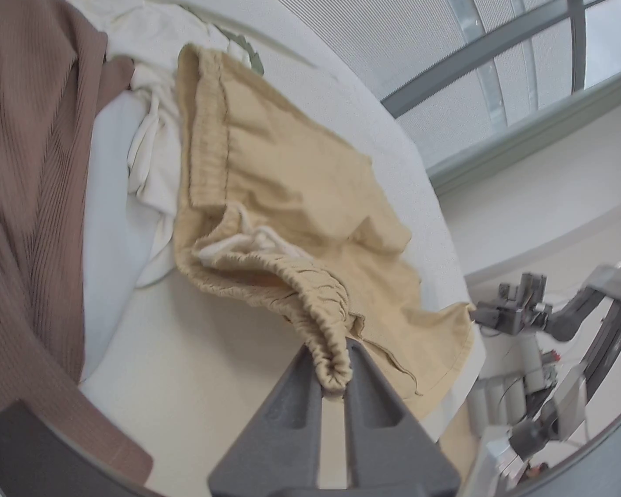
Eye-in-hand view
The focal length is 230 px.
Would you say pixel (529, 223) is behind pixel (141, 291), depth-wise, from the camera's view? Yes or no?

yes

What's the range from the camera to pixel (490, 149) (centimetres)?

135.0 cm

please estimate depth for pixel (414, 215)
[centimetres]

67.2 cm

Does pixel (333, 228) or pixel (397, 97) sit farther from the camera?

pixel (397, 97)

